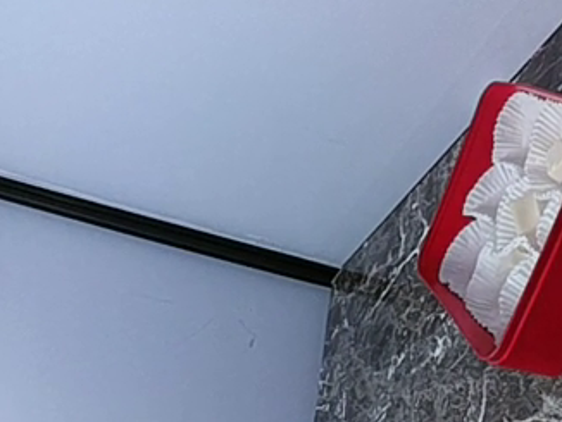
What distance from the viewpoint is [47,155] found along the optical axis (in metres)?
0.91

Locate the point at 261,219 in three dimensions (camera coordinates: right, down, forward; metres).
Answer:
(-0.032, 0.014, 0.962)

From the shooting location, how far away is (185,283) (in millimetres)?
999

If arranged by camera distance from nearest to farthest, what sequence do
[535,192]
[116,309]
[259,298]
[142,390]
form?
[535,192]
[142,390]
[116,309]
[259,298]

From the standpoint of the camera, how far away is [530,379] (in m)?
0.39

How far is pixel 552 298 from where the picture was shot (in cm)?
33.7

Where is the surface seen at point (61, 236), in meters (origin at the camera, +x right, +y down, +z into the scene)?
(-0.384, 0.040, 0.985)

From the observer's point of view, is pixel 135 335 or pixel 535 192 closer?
pixel 535 192

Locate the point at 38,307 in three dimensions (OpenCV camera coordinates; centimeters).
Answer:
(-40.2, 15.1, 91.3)

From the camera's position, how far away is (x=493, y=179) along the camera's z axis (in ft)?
1.57

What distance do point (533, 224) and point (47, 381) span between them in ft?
2.48

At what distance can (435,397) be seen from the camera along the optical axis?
0.53 metres

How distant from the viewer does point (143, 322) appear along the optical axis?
945 mm

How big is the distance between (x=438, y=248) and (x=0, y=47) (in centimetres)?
60.5

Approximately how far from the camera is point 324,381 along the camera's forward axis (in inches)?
35.11

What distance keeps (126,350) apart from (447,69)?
2.114 feet

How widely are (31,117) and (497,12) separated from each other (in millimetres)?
656

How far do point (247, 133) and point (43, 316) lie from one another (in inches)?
17.99

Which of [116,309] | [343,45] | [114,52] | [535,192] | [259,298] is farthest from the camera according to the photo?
[259,298]

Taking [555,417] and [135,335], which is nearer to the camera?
[555,417]

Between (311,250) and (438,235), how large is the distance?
50.8 cm

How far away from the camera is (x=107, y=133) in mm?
835
